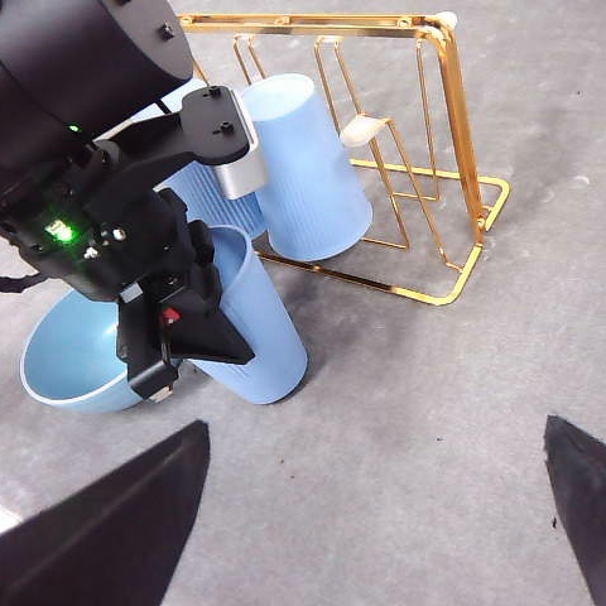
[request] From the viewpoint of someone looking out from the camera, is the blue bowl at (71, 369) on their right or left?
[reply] left
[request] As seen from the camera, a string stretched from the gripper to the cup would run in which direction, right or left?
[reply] left
